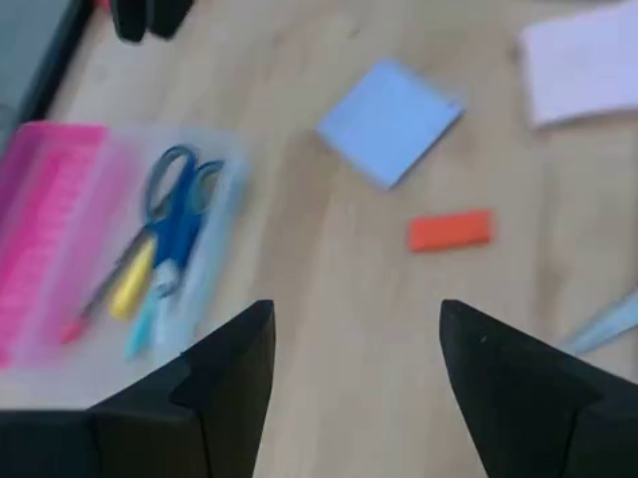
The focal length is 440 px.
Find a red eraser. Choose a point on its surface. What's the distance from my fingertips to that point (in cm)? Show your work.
Where the fingertips would meet: at (360, 321), depth ≈ 11.0 cm
Red eraser: at (441, 232), depth ≈ 27.3 cm
Forward = object depth - fingertip depth = 27.3 - 11.0 = 16.3 cm
Right of the fingertips ≈ 6.6 cm
Down from the fingertips ≈ -2.7 cm
Straight-line distance = √(forward² + right² + down²) = √(16.3² + 6.6² + (-2.7)²) = 17.8 cm
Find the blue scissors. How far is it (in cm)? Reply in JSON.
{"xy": [172, 216], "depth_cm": 32.9}
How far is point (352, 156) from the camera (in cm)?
31.6
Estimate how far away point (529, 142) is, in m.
0.28
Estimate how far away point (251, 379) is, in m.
0.08
